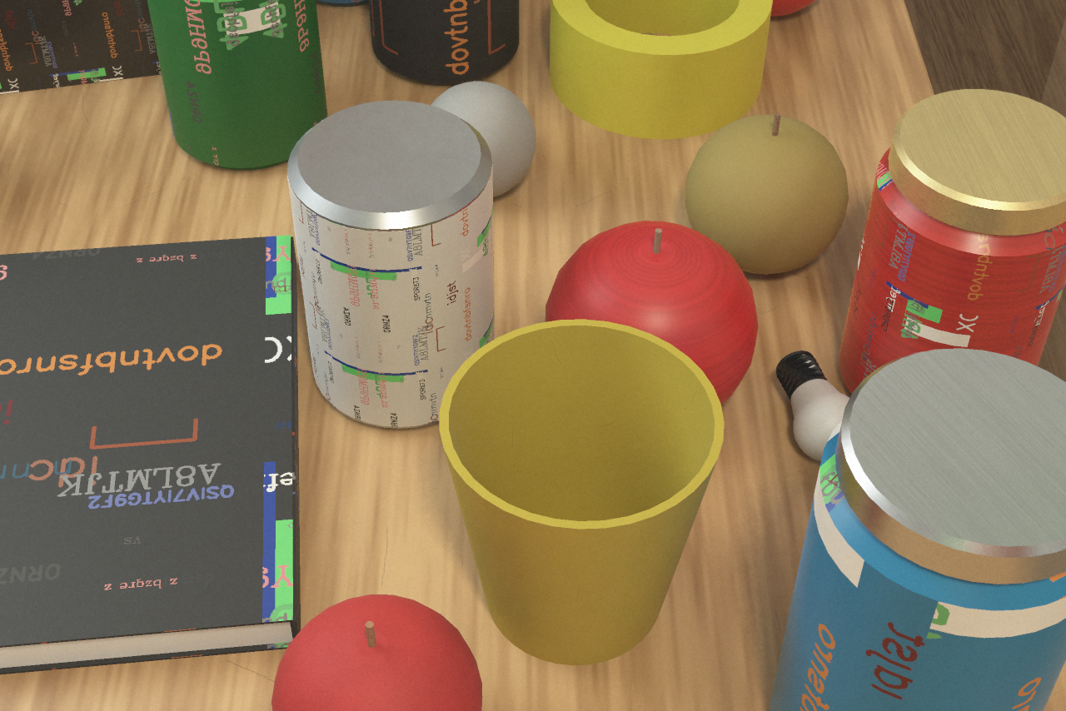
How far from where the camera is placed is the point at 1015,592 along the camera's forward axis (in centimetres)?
40.0

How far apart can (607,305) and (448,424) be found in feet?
0.330

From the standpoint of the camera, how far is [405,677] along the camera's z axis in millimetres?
464

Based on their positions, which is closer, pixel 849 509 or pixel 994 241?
pixel 849 509

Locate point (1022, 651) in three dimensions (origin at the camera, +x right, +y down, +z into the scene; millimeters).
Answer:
(131, 79, 416)

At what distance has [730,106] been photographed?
0.749 metres

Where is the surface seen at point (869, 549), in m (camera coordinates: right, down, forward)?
(0.089, 0.051, 0.411)

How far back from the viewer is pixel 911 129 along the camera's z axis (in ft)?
1.823

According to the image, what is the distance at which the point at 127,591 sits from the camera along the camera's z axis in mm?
536

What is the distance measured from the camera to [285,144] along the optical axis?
71.9 cm

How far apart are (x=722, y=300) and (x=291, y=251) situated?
0.650ft

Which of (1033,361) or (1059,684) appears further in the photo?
(1033,361)

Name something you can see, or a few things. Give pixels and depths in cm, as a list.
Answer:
- cup (579, 459): 55.8 cm
- jar (962, 233): 54.0 cm

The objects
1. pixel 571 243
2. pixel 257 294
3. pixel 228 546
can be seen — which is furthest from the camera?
pixel 571 243

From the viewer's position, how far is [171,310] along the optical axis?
2.088 feet

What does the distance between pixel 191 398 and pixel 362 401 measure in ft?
0.218

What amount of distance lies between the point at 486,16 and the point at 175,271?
0.206 meters

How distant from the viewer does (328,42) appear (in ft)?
2.639
